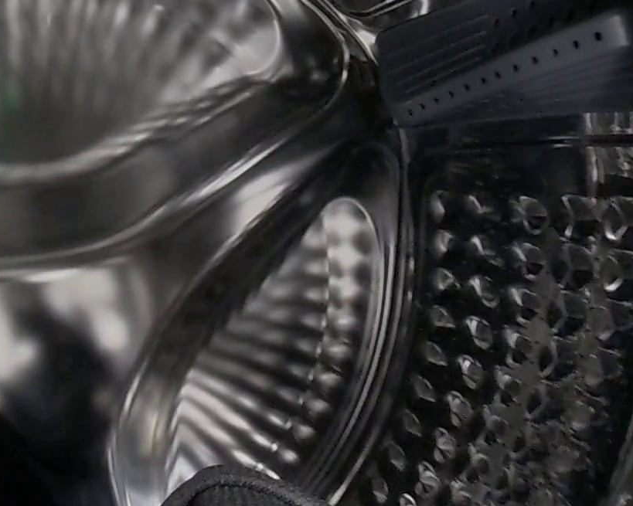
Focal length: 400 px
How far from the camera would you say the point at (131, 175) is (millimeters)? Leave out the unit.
162
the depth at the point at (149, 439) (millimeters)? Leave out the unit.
171
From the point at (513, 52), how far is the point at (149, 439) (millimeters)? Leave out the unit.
251
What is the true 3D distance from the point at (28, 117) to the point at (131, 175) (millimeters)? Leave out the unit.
53
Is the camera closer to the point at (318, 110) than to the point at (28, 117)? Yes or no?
No
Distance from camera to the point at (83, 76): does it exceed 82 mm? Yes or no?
Yes
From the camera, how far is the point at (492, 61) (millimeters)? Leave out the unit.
185
